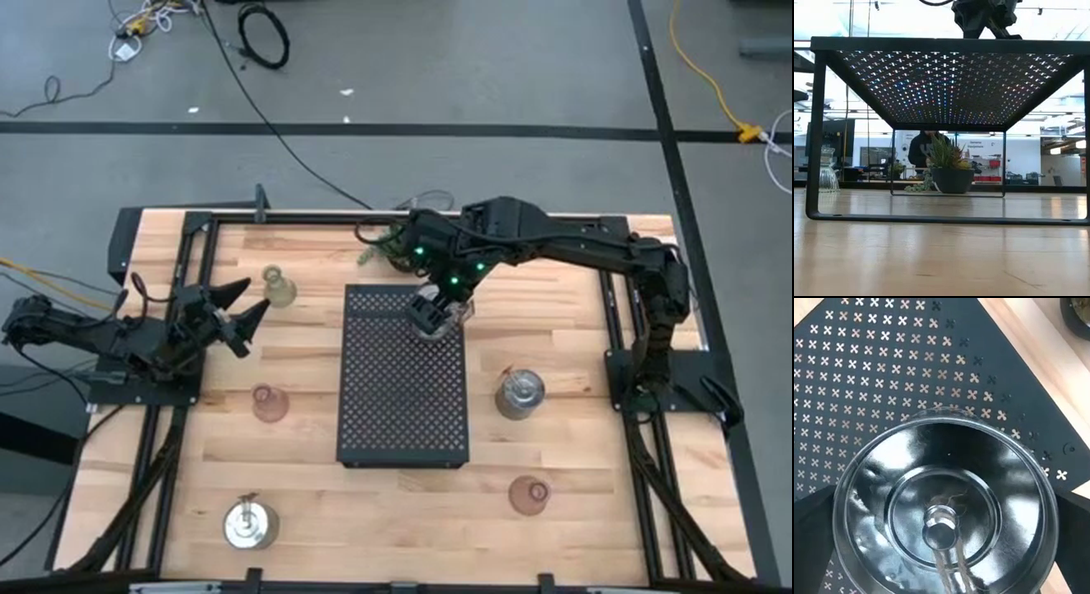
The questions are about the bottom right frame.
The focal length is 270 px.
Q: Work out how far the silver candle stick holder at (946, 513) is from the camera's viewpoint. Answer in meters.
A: 0.089 meters.
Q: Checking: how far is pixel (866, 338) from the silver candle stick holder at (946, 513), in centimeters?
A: 15.5 centimeters.
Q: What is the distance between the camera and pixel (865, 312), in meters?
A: 0.189 meters.
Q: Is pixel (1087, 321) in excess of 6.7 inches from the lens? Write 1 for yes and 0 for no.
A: 1
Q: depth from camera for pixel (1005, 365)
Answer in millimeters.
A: 185 millimeters.
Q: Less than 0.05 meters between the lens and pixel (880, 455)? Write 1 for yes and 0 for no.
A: 0
